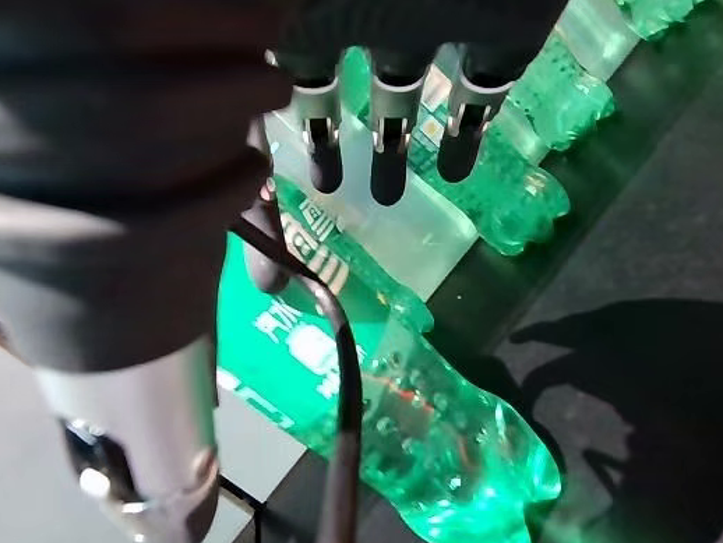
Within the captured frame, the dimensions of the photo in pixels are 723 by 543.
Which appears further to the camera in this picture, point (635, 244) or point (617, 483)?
point (635, 244)

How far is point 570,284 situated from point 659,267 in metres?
0.045

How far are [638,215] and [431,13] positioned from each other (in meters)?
0.206

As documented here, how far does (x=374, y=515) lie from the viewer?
225mm

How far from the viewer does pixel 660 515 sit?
5.18 inches

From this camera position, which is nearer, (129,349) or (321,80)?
(129,349)

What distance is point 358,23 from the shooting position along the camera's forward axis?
7.4 centimetres

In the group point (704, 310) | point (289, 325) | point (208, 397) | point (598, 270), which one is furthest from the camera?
point (598, 270)

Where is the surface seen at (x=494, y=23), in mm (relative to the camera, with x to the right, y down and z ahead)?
(23, -44, 82)

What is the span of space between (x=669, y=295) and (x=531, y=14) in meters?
0.149

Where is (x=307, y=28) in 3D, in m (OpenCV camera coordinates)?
(-0.009, -0.040, 0.073)

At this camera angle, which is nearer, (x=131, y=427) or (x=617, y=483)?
(x=131, y=427)

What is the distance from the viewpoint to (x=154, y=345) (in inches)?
2.32

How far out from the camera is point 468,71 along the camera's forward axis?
0.134 meters

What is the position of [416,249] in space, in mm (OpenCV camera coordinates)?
(47, -19, 390)

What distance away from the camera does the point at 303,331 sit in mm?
123

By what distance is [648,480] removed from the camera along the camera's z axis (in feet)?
0.463

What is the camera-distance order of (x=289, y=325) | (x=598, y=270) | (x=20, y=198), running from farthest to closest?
1. (x=598, y=270)
2. (x=289, y=325)
3. (x=20, y=198)

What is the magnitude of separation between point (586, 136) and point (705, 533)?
0.995 feet

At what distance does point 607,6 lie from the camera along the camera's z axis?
15.20 inches

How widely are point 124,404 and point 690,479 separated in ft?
0.502

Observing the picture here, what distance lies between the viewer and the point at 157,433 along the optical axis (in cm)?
6.5

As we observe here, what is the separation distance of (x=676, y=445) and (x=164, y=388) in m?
0.154
